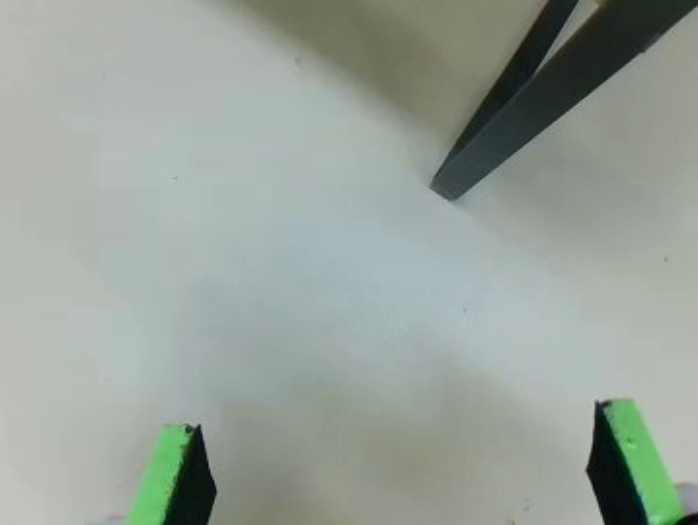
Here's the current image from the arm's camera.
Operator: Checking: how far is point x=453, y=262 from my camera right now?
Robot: around 0.251 metres
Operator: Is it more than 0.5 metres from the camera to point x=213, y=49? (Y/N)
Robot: N
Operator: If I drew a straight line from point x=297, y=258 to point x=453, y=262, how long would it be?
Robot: around 0.055 metres
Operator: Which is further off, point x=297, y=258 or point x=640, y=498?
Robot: point x=297, y=258
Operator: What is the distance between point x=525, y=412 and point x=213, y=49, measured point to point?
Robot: around 0.175 metres
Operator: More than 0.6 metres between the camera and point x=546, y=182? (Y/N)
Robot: N
